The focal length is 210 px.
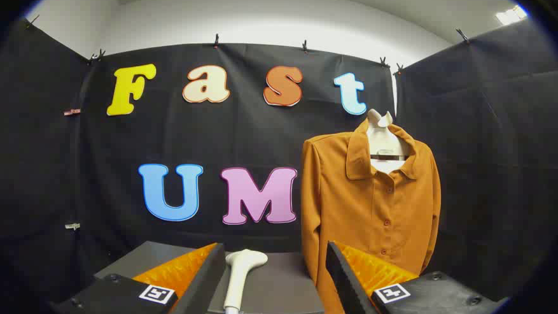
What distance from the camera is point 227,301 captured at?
0.309 m

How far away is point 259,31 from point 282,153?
871 millimetres

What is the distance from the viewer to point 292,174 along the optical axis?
1000 mm

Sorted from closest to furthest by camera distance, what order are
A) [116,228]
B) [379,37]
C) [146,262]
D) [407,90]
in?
1. [146,262]
2. [116,228]
3. [407,90]
4. [379,37]

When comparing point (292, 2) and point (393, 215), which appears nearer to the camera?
point (393, 215)

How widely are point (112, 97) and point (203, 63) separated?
54.0 centimetres

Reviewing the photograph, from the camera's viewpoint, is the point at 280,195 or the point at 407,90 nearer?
the point at 280,195

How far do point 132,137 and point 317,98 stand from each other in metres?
0.980

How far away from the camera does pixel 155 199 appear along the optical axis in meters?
0.826

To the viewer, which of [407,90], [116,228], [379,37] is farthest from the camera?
[379,37]

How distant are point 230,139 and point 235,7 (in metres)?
1.087

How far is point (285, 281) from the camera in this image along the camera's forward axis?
41.9 cm

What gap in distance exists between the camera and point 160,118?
2.816 ft

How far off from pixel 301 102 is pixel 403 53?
1.169 meters

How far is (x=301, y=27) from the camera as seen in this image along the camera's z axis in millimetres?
1124

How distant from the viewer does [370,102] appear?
45.12 inches

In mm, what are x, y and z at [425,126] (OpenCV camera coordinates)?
(832, -199, 961)

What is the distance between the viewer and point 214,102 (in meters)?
0.936

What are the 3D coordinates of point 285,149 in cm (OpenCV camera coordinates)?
(3.4, -3.9, 100.9)

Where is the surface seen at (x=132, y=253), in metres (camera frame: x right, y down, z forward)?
(-0.434, 0.327, 0.435)

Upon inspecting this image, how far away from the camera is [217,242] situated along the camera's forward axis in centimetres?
88.9

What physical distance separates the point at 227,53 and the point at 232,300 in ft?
3.893

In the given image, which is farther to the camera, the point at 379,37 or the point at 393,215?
the point at 379,37
